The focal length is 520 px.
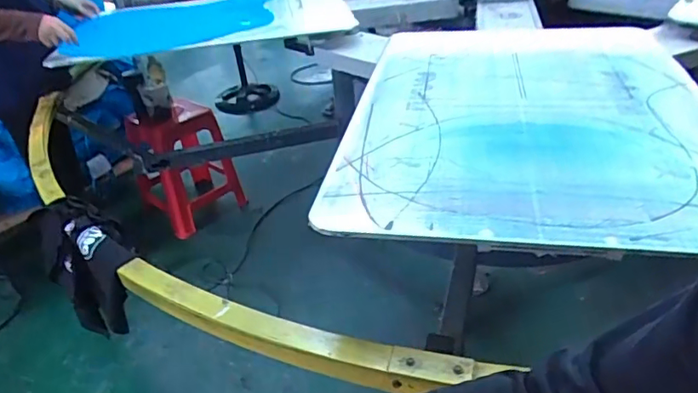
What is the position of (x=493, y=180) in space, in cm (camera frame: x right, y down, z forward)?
(20.1, -2.2, 73.2)

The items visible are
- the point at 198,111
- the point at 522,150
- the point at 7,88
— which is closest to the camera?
the point at 522,150

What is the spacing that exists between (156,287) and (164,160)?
1.079m

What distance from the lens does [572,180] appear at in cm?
71.6

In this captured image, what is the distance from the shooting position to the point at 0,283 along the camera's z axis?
6.098 feet

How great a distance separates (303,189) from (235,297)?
62.6 cm

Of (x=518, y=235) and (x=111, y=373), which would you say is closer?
(x=518, y=235)

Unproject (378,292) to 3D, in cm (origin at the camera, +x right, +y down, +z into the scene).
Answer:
(9.4, 30.7, 168.2)

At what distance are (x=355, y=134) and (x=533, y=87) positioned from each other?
37.7 centimetres

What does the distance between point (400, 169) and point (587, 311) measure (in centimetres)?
124.6

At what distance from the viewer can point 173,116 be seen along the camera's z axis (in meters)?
2.070

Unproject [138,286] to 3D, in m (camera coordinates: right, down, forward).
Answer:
(-0.337, 0.144, 0.840)

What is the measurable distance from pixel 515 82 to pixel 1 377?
1709mm

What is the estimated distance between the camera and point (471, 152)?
80.9cm

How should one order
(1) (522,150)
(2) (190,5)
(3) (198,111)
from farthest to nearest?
(3) (198,111) > (2) (190,5) > (1) (522,150)

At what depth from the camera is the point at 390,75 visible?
110.8 centimetres

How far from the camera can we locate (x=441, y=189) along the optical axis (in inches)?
28.58

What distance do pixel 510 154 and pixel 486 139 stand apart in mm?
51

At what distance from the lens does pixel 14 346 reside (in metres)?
1.700

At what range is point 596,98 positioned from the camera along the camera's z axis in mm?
924

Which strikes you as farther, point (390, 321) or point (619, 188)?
point (390, 321)

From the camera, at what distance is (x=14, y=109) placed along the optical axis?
1.552 m

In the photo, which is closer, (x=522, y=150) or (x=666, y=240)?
(x=666, y=240)
